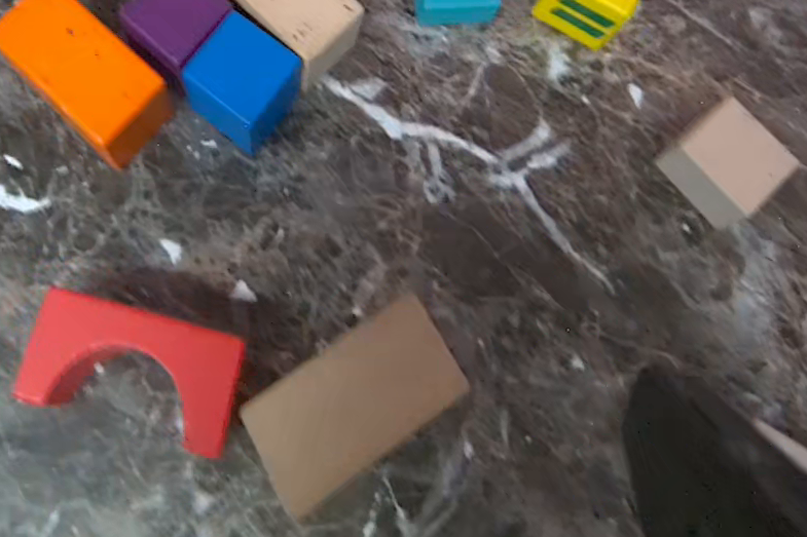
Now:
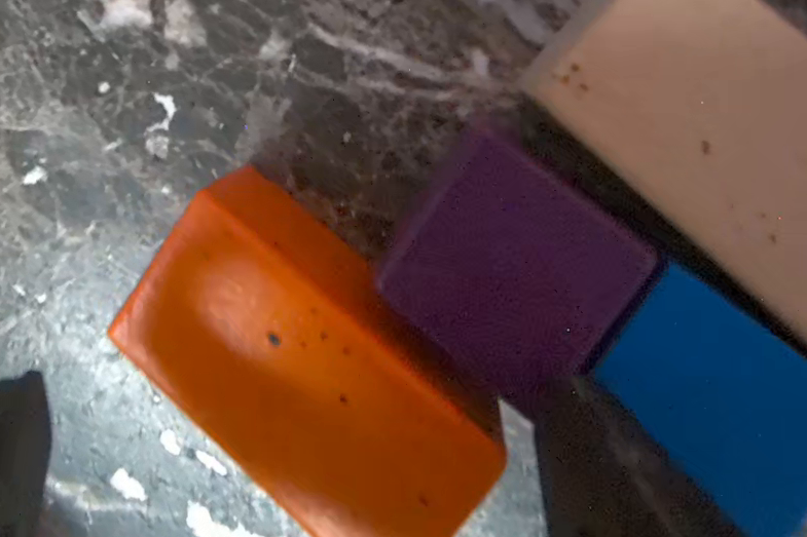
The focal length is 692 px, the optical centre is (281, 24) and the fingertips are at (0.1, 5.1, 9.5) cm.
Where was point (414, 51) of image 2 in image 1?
out of view
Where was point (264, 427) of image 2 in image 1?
[58, 67]
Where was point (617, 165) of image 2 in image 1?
out of view
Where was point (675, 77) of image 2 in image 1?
out of view
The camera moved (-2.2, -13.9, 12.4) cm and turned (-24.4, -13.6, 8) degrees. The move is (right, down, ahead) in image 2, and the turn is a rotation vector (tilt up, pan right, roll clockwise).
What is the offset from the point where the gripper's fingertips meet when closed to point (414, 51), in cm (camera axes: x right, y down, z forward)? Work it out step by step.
Match in image 1: out of view, so can't triangulate
Estimated depth ≈ 13.2 cm
Right of the camera = (x − centre x) × depth / focal length = (414 − 281) × 13.2 / 692 = 2.5 cm
Down from the camera = (y − centre y) × depth / focal length = (51 − 24) × 13.2 / 692 = 0.5 cm
From the fingertips = (right, down, depth) − fingertips = (2.5, 0.5, 13.2) − (0.1, 5.1, 9.5) = (2.4, -4.6, 3.7) cm
Between the fingers? no
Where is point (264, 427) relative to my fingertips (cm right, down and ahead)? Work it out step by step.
Match in image 1: (58, 67)
Lens distortion: small
With the camera's turn undone = (58, 67) rotated by (24.4, 13.6, -8) degrees = (211, -214)
Parallax in y = -214 − 427 = -641 px
Pixels from centre = -214 − 24 = -238 px
Depth = (focal length × move down − pixels from centre × move ahead) / parallax = (692 × (-13.9) − (-238) × 12.4) / (-641) = (-9618.8 − (-2951.2)) / (-641) = -6667.6 / (-641) = 10.4 cm
Right of the camera ≈ -0.2 cm
Down from the camera ≈ 5.7 cm
From the fingertips = (right, down, depth) − fingertips = (-0.2, 5.7, 10.4) − (0.1, 5.1, 9.5) = (-0.3, 0.6, 0.9) cm
Between the fingers? maybe
